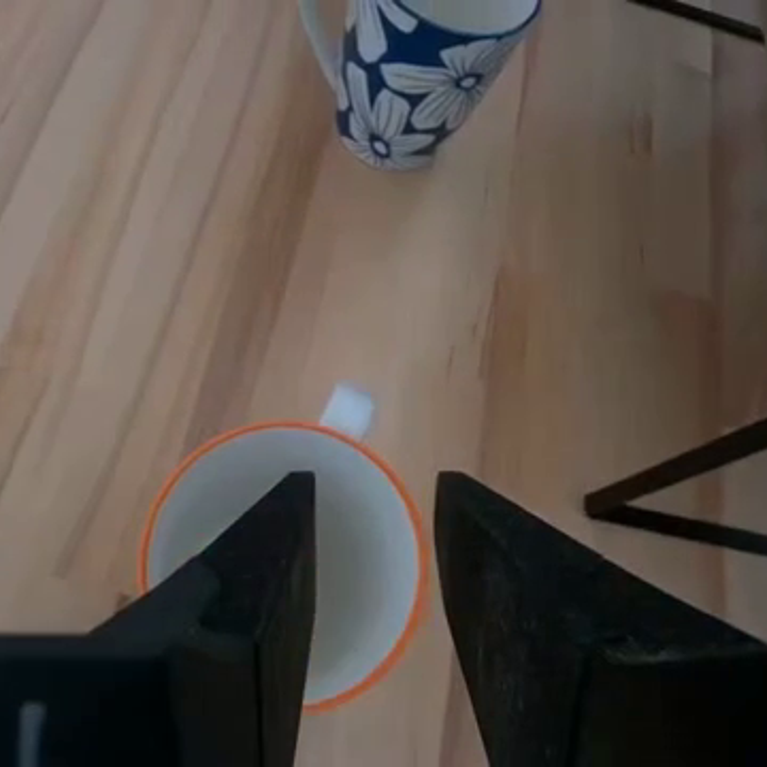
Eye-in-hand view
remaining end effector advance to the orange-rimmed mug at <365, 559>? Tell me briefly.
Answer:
Estimated 8.7 centimeters.
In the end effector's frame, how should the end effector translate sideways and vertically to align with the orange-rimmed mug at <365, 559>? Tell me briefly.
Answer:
Go 0.2 centimeters to the right and 6.7 centimeters down.
